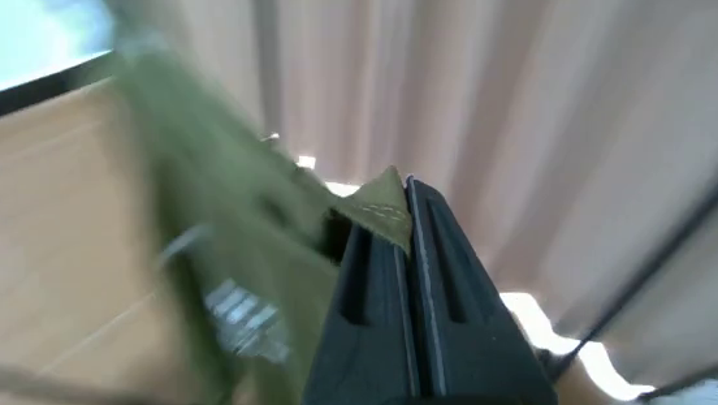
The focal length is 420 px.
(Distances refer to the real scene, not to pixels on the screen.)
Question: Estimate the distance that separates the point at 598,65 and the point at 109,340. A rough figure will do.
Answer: around 119 cm

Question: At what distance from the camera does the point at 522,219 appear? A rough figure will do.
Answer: around 101 cm

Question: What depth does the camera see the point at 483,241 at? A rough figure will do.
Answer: around 113 cm

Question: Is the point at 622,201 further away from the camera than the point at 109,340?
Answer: nope

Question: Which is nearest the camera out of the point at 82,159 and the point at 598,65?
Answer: the point at 598,65

